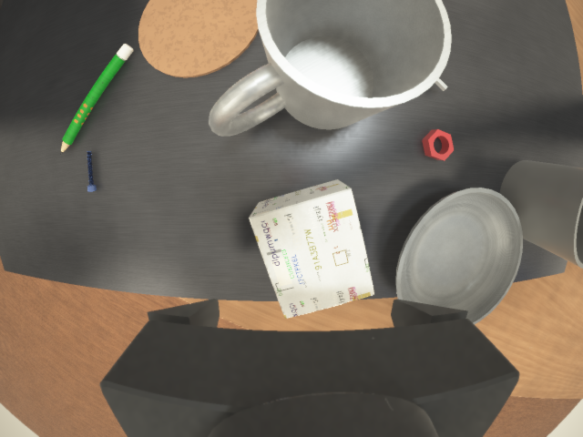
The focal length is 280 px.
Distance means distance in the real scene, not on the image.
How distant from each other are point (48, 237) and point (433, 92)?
1.163 feet

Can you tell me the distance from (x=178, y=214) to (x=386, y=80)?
16.4 cm

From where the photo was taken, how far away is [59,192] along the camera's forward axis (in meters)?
0.18

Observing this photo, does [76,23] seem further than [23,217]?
No

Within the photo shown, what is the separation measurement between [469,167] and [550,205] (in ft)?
0.23

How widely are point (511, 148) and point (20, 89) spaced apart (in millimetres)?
459

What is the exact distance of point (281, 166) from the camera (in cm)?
18.1

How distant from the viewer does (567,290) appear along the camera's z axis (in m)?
0.21

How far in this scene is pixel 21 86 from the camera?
159mm

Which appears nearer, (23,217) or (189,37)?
(189,37)

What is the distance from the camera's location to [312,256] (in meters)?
0.15

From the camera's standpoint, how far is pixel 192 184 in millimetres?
184

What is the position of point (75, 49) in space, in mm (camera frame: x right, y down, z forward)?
(-186, -145, 155)

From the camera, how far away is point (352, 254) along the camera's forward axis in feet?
0.48

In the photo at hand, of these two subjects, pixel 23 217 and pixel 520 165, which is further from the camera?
pixel 23 217

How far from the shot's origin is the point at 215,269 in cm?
20.0

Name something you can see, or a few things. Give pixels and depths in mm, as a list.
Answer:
- coaster [196, 35]: 154 mm
- box [312, 248]: 147 mm
- mug [338, 61]: 160 mm
- bowl [462, 253]: 192 mm
- nut [444, 145]: 171 mm
- bolt [90, 173]: 176 mm

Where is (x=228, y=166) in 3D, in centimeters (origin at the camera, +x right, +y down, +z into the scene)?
(-4.3, -3.5, 18.1)
